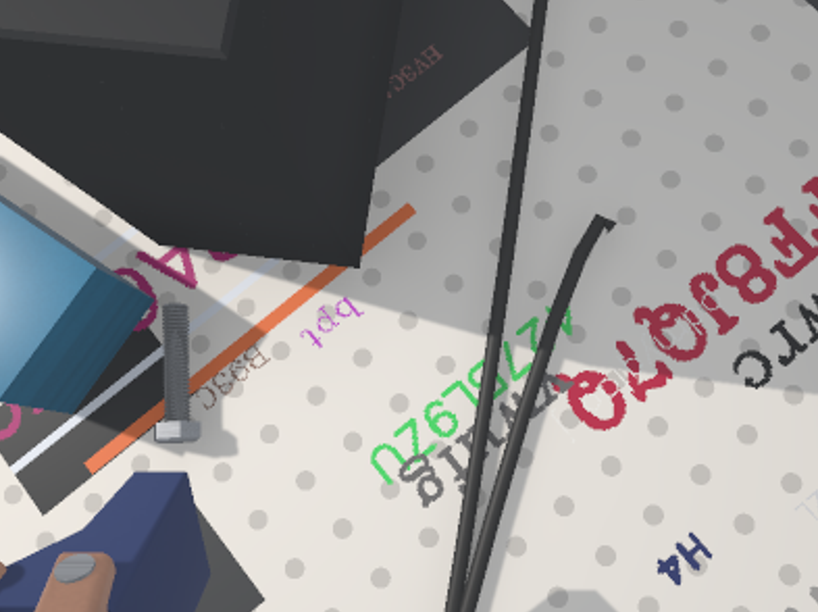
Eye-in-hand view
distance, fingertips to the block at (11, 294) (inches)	5
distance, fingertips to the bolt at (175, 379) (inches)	4
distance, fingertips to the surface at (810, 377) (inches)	3
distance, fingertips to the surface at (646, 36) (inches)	5
